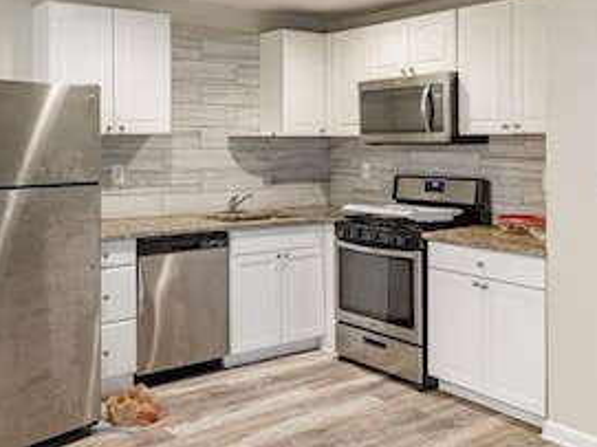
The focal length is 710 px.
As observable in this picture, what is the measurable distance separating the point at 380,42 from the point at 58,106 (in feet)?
7.47

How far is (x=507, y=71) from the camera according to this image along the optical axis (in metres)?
3.84

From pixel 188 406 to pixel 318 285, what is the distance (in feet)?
4.15

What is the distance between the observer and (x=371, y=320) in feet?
14.5

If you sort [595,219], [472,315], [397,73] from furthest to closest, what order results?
[397,73]
[472,315]
[595,219]

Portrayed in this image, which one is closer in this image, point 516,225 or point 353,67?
point 516,225

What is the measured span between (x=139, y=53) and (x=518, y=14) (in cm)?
224

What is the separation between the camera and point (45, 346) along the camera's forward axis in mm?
3317

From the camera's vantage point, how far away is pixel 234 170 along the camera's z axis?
5139mm

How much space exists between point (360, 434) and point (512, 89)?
1.99 meters

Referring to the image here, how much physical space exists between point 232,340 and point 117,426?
0.99 meters

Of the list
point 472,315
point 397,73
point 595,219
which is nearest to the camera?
point 595,219

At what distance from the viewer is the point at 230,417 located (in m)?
3.73

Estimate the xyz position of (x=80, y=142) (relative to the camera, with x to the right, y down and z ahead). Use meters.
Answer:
(-1.04, -0.40, 3.34)

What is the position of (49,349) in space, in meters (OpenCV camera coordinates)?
(-1.16, 0.57, 3.33)

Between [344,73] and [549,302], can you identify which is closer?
[549,302]

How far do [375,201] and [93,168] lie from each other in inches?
94.9

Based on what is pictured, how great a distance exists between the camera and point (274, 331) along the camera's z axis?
4588 mm

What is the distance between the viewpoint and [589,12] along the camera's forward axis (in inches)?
121

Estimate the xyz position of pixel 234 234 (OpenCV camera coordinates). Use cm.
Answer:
(-40, 6, 438)

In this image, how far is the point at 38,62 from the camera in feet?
13.2

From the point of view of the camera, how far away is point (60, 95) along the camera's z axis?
324cm

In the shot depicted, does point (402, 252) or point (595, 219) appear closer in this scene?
point (595, 219)
